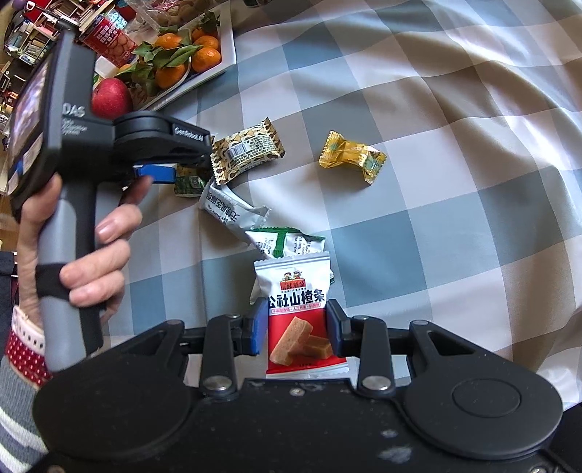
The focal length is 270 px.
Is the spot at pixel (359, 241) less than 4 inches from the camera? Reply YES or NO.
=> NO
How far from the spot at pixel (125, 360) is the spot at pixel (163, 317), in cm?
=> Estimated: 23.2 centimetres.
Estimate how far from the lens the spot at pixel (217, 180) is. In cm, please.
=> Looks like 23.8 centimetres.
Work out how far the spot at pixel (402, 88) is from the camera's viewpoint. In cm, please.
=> Estimated at 21.9 centimetres.
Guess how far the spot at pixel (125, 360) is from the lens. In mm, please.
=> Depth: 57 millimetres.
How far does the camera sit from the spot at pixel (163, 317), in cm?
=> It's roughly 26.0 centimetres from the lens.
